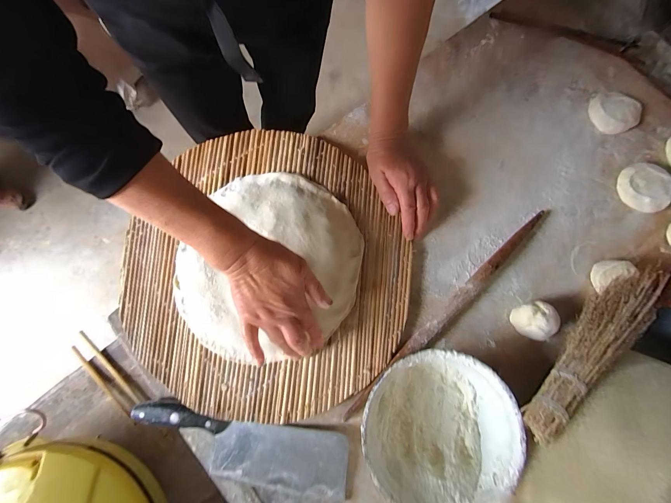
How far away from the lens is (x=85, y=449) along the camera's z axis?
420 mm

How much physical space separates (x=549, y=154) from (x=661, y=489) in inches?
16.27

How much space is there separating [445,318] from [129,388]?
0.510 m

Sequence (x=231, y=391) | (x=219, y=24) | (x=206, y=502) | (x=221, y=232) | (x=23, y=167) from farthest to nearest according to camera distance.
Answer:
(x=23, y=167)
(x=206, y=502)
(x=231, y=391)
(x=219, y=24)
(x=221, y=232)

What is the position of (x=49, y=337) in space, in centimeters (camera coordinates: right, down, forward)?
(-96.5, 28.9, 103.7)

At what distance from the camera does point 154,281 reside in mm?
416

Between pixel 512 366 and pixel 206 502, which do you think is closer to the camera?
pixel 512 366

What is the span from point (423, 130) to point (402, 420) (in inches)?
16.28

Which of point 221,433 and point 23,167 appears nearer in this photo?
point 221,433

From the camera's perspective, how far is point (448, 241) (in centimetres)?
44.6

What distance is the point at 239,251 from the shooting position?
0.318 meters

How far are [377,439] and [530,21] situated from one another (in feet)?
2.289

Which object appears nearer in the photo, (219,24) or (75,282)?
(219,24)

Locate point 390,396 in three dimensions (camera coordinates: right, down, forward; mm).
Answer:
(68, 179, 379)

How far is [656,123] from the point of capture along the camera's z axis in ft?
1.601

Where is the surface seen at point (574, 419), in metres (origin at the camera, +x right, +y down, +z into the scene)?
(0.259, 0.182, 0.333)

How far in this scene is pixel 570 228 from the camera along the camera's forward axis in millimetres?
450

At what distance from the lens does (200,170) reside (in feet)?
1.444

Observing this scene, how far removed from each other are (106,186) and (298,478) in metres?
0.389

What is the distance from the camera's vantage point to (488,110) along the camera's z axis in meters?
0.492

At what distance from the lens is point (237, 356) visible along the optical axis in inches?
15.58

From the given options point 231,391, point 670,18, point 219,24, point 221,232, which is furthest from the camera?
point 670,18

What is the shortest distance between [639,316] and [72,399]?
811 millimetres
